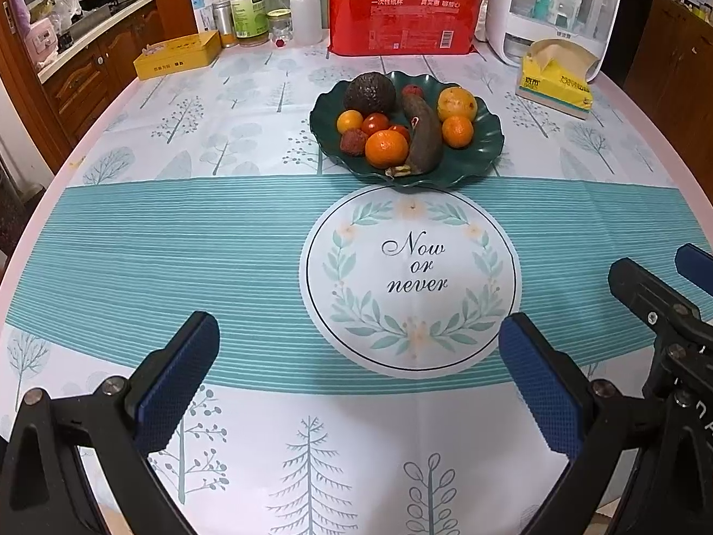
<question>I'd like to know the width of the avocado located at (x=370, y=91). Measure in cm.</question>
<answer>6.3 cm</answer>
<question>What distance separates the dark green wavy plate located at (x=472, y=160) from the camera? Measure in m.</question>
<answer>0.363 m</answer>
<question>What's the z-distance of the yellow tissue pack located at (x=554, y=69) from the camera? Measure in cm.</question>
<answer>44.1 cm</answer>
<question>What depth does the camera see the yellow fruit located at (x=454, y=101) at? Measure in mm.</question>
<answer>380 mm</answer>
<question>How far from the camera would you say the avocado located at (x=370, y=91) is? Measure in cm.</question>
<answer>37.8 cm</answer>
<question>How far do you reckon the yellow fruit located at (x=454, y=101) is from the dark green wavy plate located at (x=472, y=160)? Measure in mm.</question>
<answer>80 mm</answer>
